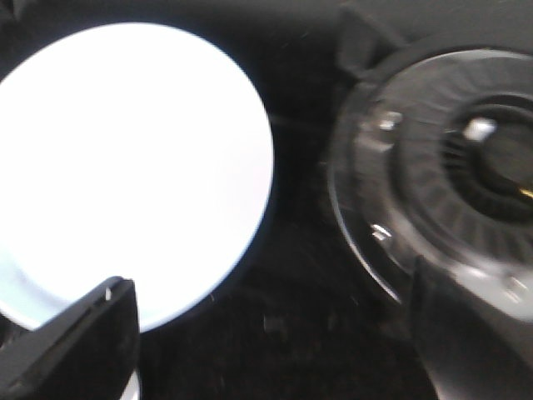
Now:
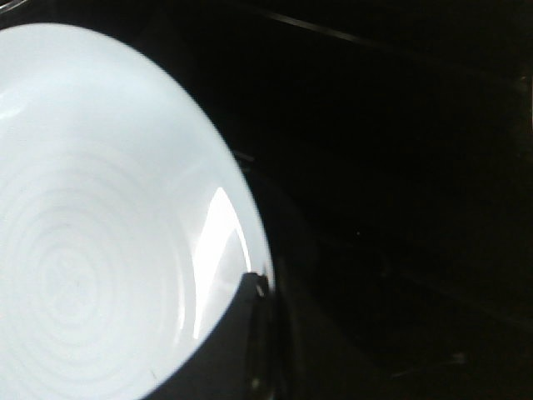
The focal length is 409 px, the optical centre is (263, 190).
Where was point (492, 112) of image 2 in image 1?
[307, 190]
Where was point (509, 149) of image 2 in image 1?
[321, 219]
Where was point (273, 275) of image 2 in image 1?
on the gripper
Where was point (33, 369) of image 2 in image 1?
out of view
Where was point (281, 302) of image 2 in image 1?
on the gripper
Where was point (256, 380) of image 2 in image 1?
on the gripper
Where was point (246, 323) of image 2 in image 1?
on the gripper
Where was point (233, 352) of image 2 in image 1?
on the gripper
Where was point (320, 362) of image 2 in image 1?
on the gripper
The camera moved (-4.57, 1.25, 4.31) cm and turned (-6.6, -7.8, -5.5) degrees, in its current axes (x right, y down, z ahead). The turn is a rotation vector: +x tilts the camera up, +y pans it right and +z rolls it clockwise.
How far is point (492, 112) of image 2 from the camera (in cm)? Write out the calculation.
Same point in image 1: (307, 190)
Lens distortion: small
Without the rotation = (307, 190) rotated by (6.6, 7.8, 5.5) degrees = (367, 149)
Disparity in x = 367 − 492 = -125 px
Pixels from centre = 367 − 263 = 104 px
Depth = (focal length × move right − pixels from centre × move ahead) ÷ disparity = (409 × (-4.57) − 104 × 4.31) ÷ (-125) = (-1869.13 − 448.24) ÷ (-125) = -2317.37 ÷ (-125) = 18.5 cm
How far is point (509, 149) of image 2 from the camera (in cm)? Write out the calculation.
Same point in image 1: (321, 219)
Lens distortion: small
Without the rotation = (321, 219) rotated by (6.6, 7.8, 5.5) degrees = (378, 180)
Disparity in x = 378 − 509 = -131 px
Pixels from centre = 378 − 263 = 115 px
Depth = (focal length × move right − pixels from centre × move ahead) ÷ disparity = (409 × (-4.57) − 115 × 4.31) ÷ (-131) = (-1869.13 − 495.65) ÷ (-131) = -2364.78 ÷ (-131) = 18.1 cm
